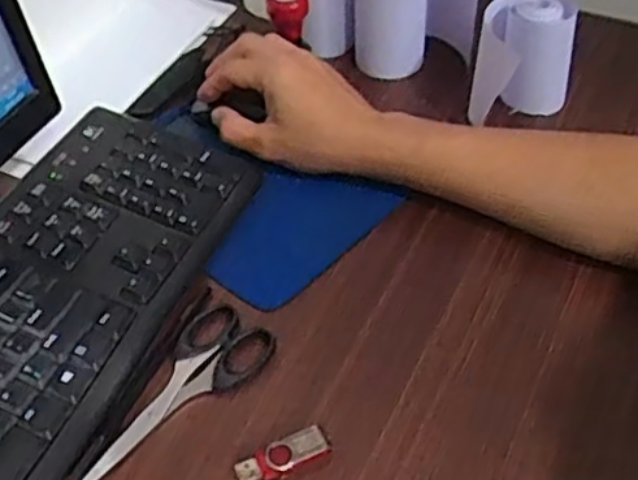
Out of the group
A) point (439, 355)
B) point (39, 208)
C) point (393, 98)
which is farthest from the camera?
point (393, 98)

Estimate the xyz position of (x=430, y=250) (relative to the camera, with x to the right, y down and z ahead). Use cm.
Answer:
(7.6, 0.7, 53.1)

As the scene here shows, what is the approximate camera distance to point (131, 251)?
526 millimetres

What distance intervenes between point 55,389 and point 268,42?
29.3 cm

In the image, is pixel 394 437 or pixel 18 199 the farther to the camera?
pixel 18 199

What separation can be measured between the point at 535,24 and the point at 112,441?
42.4 cm

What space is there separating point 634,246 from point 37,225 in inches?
15.66

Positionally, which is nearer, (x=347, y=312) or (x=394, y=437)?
(x=394, y=437)

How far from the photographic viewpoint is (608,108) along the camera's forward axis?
2.246ft

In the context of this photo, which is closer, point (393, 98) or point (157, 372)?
point (157, 372)

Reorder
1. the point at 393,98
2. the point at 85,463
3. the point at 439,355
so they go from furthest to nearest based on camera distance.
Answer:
the point at 393,98, the point at 439,355, the point at 85,463

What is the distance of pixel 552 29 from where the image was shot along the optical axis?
0.59 metres

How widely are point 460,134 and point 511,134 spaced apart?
0.114 feet

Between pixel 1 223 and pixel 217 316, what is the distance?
0.533 feet

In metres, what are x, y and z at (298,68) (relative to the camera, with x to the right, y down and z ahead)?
(-0.015, -0.122, 0.560)

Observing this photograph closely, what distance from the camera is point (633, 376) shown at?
47.8 cm

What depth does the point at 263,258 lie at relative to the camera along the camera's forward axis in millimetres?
538

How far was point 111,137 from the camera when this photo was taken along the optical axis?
594 millimetres

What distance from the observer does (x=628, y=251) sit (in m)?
0.51

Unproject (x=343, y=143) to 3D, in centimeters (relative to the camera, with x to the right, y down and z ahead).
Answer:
(1.8, -6.9, 56.5)

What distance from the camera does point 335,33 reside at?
2.299 feet

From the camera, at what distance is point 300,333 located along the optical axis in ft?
1.64

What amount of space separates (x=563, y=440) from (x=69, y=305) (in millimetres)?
311
